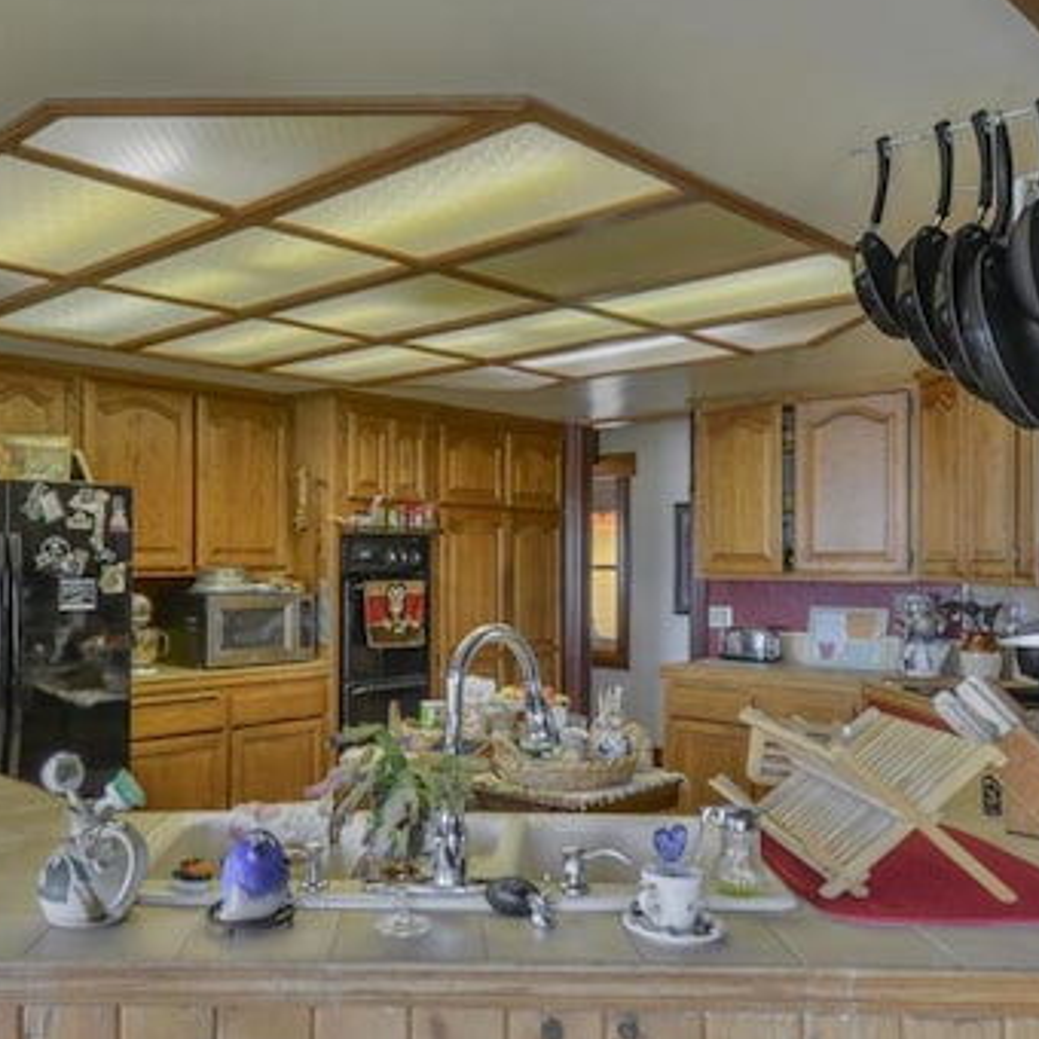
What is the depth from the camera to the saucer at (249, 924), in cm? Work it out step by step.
Opposite edges: (207, 918), (295, 917)
Physical size across the line of sight ~ 10.4 cm
Size in the image = sqrt((295 - 207)**2 + (918 - 917)**2) = 88 px
Focal length ~ 1030 px
Distance from the camera = focal length * physical size / size in the image = 1030 * 10.4 / 88 = 121.7 cm
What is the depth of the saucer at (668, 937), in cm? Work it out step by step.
Opposite edges: (621, 924), (725, 932)
Physical size across the line of sight ~ 11.9 cm
Size in the image = sqrt((725 - 621)**2 + (932 - 924)**2) = 104 px
Distance from the camera = focal length * physical size / size in the image = 1030 * 11.9 / 104 = 117.9 cm
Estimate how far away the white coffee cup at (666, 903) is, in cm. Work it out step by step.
Opposite edges: (670, 870), (670, 932)
Physical size across the line of sight ~ 7.2 cm
Size in the image = 932 - 870 = 62 px
Distance from the camera = focal length * physical size / size in the image = 1030 * 7.2 / 62 = 119.6 cm
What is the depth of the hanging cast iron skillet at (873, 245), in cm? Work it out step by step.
Opposite edges: (876, 139), (890, 338)
Physical size across the line of sight ~ 34.4 cm
Size in the image = sqrt((890 - 876)**2 + (338 - 139)**2) = 199 px
Distance from the camera = focal length * physical size / size in the image = 1030 * 34.4 / 199 = 178.1 cm
